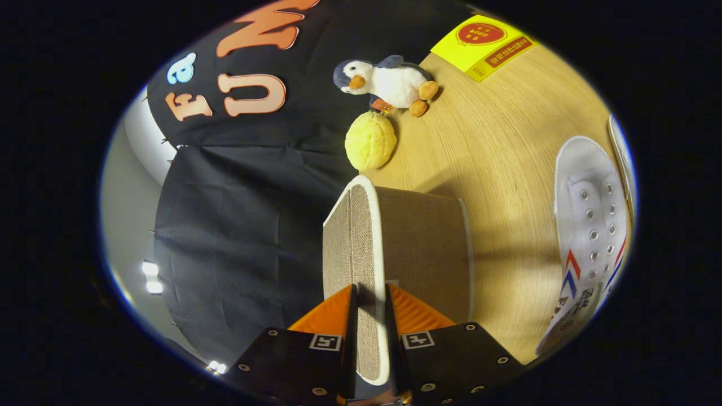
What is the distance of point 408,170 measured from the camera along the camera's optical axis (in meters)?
0.400

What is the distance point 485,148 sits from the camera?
212 millimetres

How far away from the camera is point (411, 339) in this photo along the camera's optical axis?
62mm

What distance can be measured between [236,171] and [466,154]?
3.632ft

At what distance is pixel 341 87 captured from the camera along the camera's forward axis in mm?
309

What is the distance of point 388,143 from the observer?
16.37 inches

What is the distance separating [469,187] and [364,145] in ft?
0.877

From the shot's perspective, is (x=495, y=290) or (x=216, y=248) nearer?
(x=495, y=290)

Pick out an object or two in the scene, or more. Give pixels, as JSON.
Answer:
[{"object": "yellow card", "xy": [482, 45]}]

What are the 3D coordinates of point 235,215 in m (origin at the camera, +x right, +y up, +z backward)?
(-0.704, -0.029, -0.815)

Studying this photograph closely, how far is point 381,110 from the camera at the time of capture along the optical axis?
0.393 meters

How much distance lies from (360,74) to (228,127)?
84.6 centimetres

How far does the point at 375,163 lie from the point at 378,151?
0.044 metres

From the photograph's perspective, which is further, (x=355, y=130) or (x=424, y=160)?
(x=355, y=130)

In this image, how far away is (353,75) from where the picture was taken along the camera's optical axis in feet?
0.887

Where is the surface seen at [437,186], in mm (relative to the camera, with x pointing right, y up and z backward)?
(126, 48, -312)

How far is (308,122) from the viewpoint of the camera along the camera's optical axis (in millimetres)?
774

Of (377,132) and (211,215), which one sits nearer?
(377,132)
